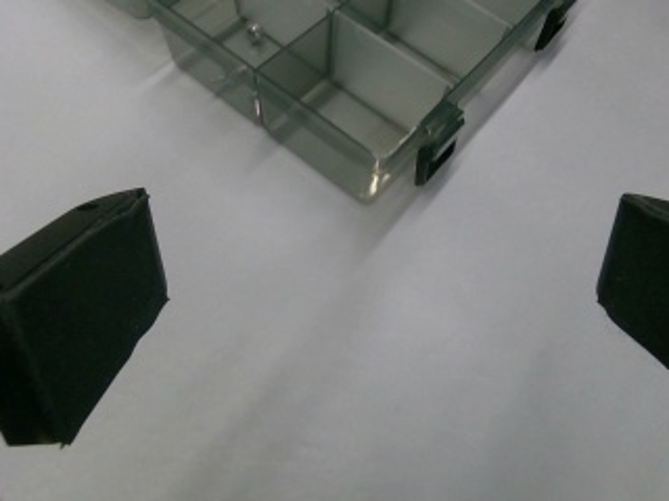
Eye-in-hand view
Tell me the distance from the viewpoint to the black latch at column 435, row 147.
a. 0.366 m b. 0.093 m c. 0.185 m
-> c. 0.185 m
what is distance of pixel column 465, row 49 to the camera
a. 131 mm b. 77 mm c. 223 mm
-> c. 223 mm
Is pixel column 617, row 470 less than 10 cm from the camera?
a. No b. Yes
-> a. No
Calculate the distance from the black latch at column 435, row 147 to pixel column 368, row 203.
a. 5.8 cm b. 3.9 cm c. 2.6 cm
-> b. 3.9 cm
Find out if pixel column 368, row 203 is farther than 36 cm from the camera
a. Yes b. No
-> b. No
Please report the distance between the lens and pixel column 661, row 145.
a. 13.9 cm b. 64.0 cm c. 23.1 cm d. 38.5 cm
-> c. 23.1 cm
